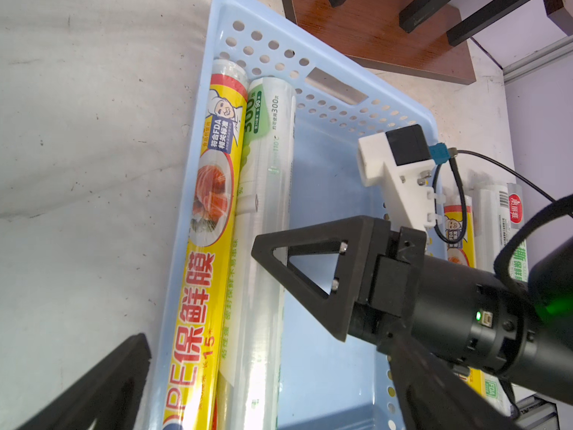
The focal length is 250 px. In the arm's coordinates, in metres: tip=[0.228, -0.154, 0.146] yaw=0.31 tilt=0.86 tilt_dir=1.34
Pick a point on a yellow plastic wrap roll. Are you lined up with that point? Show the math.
Yellow plastic wrap roll: pixel (211, 219)
Where the gripper would land, going straight down: (207, 316)
Error right in the picture ~ -0.001 m
Error up in the picture ~ 0.062 m
Picture right, in the arm's axes = (cos(yaw), sin(yaw)) = (cos(0.31), sin(0.31)) = (0.952, 0.305)
Picture up, in the arm's axes = (-sin(yaw), cos(yaw)) = (-0.305, 0.952)
Move = error right * picture right + error up * picture up = -0.001 * (0.952, 0.305) + 0.062 * (-0.305, 0.952) = (-0.020, 0.059) m
Target = tip + move = (0.228, -0.154) + (-0.020, 0.059) = (0.208, -0.095) m
Length of the move = sqrt((-0.020)**2 + 0.059**2) = 0.062 m
Lined up (within 0.02 m)? 0.062 >= 0.02, so no
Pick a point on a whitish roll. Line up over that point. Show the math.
Whitish roll: pixel (262, 200)
Where the gripper would land, going straight down: (207, 316)
Error right in the picture ~ 0.038 m
Error up in the picture ~ 0.079 m
Picture right, in the arm's axes = (cos(yaw), sin(yaw)) = (cos(0.31), sin(0.31)) = (0.952, 0.305)
Picture up, in the arm's axes = (-sin(yaw), cos(yaw)) = (-0.305, 0.952)
Move = error right * picture right + error up * picture up = 0.038 * (0.952, 0.305) + 0.079 * (-0.305, 0.952) = (0.012, 0.087) m
Target = tip + move = (0.228, -0.154) + (0.012, 0.087) = (0.240, -0.067) m
Length of the move = sqrt(0.012**2 + 0.087**2) = 0.088 m
Lined up before moving (within 0.02 m)? 0.088 >= 0.02, so no
